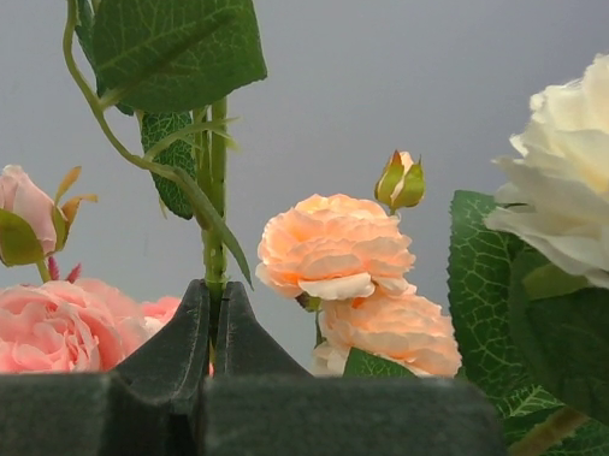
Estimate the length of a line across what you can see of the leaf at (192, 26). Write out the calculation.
Physical size ≈ 3.4 cm
Edges: (93, 49), (254, 12)
Size in the image = √((254 - 93)² + (49 - 12)²) = 165 px
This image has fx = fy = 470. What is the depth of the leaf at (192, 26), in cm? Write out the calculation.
Distance = focal length × physical size / size in the image = 470 × 3.4 / 165 = 9.7 cm
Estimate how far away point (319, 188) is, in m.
0.537
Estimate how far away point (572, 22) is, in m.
0.482
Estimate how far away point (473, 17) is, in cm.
48.6
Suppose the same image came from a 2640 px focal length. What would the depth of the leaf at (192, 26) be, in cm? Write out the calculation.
Distance = focal length × physical size / size in the image = 2640 × 3.4 / 165 = 54.4 cm
